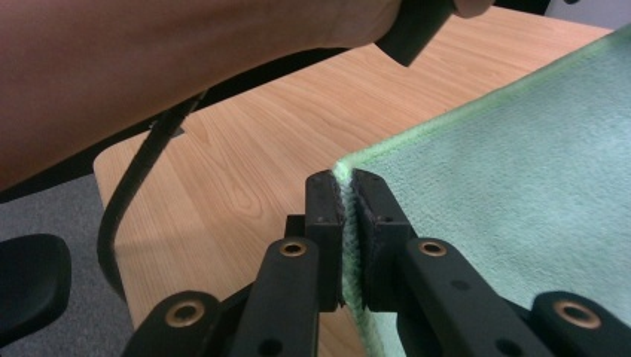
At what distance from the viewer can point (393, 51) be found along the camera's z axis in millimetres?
144

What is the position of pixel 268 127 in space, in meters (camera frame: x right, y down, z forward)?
(-0.046, -0.053, 0.326)

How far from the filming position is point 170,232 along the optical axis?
0.239 m

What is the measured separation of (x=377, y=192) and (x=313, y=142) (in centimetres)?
21.3

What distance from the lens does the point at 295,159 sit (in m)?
0.285

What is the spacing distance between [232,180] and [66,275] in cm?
15.3

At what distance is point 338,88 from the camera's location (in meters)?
0.370

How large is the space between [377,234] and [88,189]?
152.0 centimetres

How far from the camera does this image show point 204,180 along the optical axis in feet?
0.910

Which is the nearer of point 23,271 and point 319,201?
point 319,201

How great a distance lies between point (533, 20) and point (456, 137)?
0.451m

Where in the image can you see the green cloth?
(523, 185)

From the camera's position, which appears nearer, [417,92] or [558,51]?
[417,92]

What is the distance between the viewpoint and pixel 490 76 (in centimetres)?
35.5

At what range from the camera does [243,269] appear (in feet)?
0.688

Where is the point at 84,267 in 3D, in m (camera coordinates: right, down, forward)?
(-0.733, 0.280, 1.021)

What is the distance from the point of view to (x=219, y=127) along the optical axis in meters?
0.335

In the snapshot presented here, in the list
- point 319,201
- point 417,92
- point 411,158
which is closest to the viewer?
point 319,201
